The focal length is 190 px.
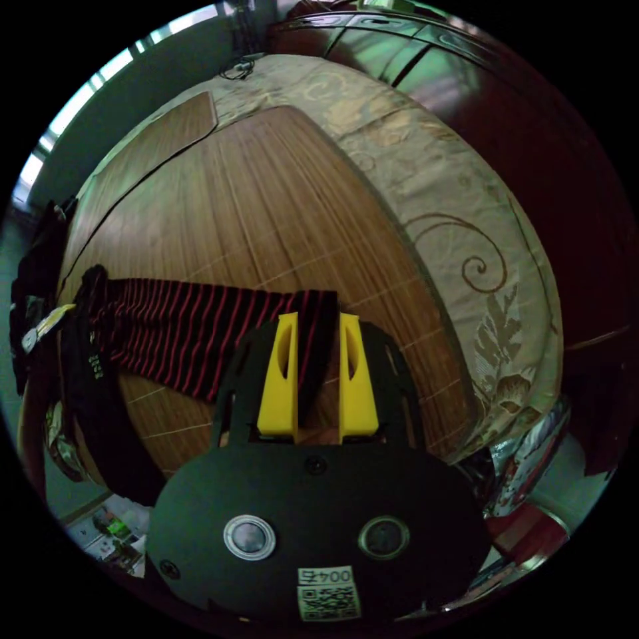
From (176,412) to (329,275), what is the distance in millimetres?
318

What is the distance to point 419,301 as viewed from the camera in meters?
0.231

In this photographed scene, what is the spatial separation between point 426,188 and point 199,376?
0.451m

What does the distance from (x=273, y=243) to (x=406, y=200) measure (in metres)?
0.219

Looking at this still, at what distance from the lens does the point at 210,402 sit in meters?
0.223

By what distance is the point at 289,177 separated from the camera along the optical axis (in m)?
0.257

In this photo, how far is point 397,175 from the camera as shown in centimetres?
23.6

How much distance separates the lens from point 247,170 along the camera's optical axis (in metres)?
0.262

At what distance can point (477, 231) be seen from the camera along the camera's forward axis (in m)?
0.200

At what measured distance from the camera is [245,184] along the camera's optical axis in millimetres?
258

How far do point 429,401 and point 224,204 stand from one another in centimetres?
44.5

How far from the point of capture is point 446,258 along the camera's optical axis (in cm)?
22.6

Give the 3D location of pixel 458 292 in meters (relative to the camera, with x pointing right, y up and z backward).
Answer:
(0.197, 0.045, -0.222)

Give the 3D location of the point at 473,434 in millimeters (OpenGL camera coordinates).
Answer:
(243, -176, -205)

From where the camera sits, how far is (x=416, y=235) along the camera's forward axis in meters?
0.237

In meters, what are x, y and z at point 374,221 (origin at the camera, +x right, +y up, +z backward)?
(0.077, 0.151, -0.244)

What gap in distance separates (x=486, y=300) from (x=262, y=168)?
17.21 inches

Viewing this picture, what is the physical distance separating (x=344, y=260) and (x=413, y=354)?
15.4cm
